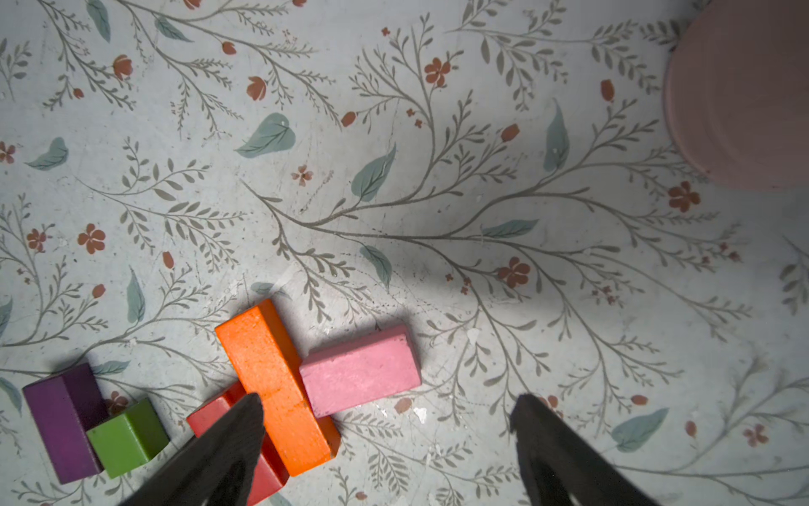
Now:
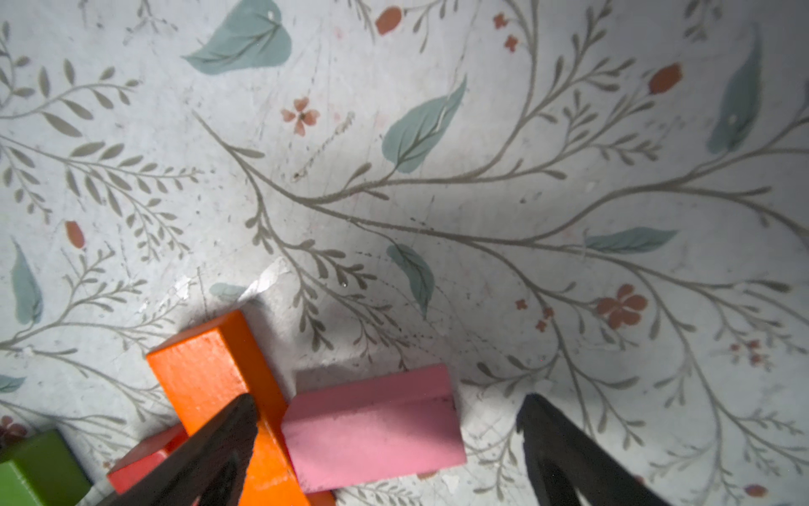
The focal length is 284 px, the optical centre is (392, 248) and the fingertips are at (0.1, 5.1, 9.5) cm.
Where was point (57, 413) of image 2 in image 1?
[149, 385]
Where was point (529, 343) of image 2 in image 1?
[458, 303]
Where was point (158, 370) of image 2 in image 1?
[221, 338]
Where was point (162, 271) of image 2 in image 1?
[221, 278]
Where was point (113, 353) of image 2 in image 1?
[188, 337]
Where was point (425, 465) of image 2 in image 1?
[394, 388]
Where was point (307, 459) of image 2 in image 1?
[317, 392]
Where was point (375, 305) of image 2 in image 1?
[355, 287]
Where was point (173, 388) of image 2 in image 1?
[230, 349]
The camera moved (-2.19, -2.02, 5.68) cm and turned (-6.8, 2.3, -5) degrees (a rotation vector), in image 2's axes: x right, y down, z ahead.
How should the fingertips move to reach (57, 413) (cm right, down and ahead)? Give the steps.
Same point in image 1: (149, 385)
Lens distortion: small
Corrected for the turn = (149, 385) rotated by (6.8, -2.3, 5) degrees = (131, 328)
Shift in y = 328 − 413 = -85 px
Pixels from centre = 328 − 248 = 80 px
Depth = (focal length × move down − pixels from centre × move ahead) / shift = (284 × (-2.02) − 80 × 5.68) / (-85) = (-573.68 − 454.4) / (-85) = -1028.08 / (-85) = 12.1 cm
Right of the camera ≈ -14.3 cm
Down from the camera ≈ 6.6 cm
From the fingertips = (right, down, depth) − fingertips = (-14.3, 6.6, 12.1) − (0.1, 5.1, 9.5) = (-14.4, 1.5, 2.6) cm
Between the fingers? no
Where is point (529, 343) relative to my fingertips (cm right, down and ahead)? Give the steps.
Same point in image 1: (458, 303)
Lens distortion: small
Corrected for the turn = (458, 303) rotated by (6.8, -2.3, 5) degrees = (442, 273)
Shift in x = 442 − 529 = -87 px
Pixels from centre = 442 − 392 = 50 px
Depth = (focal length × move right − pixels from centre × move ahead) / shift = (284 × (-2.19) − 50 × 5.68) / (-87) = (-621.96 − 284) / (-87) = -905.96 / (-87) = 10.4 cm
Right of the camera ≈ 5.0 cm
Down from the camera ≈ 3.2 cm
From the fingertips = (right, down, depth) − fingertips = (5.0, 3.2, 10.4) − (0.1, 5.1, 9.5) = (4.9, -1.9, 0.9) cm
Between the fingers? no
